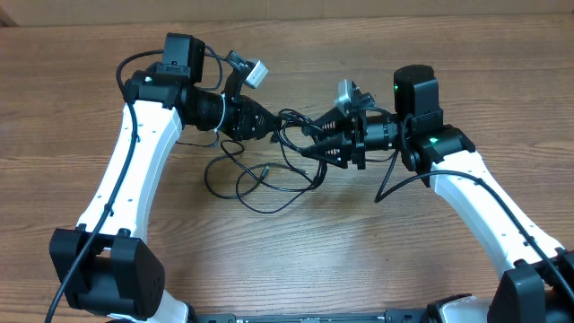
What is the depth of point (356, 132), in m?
0.64
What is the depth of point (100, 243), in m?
0.45
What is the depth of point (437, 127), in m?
0.62
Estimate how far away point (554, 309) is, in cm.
44.0
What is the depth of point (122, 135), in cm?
48.9
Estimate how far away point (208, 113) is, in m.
0.63
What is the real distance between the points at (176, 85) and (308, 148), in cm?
23.7
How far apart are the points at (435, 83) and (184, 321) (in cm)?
53.6
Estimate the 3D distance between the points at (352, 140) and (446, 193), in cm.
16.8
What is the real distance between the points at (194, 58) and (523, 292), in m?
0.51
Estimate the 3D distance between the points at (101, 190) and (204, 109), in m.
0.22
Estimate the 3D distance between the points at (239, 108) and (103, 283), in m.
0.31
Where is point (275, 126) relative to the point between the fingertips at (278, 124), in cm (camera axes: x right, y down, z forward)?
-0.5, 0.5, -0.8
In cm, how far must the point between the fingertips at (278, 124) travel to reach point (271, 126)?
2.0
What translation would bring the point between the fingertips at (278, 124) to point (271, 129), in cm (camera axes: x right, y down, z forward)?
-1.2, 1.0, -1.2
